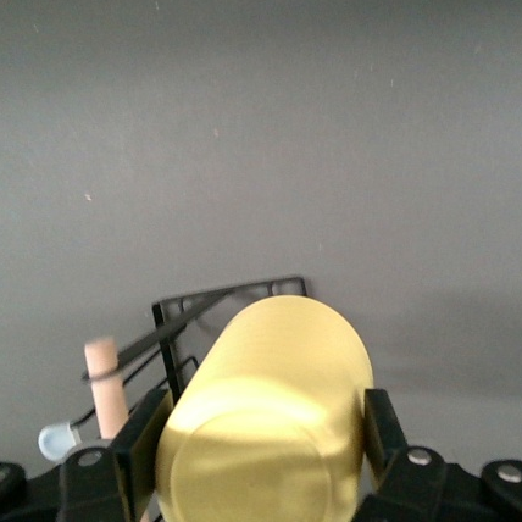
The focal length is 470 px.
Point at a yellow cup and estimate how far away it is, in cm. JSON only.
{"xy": [262, 444], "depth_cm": 11.9}
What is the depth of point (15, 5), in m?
0.398
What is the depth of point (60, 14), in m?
0.390
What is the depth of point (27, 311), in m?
0.436
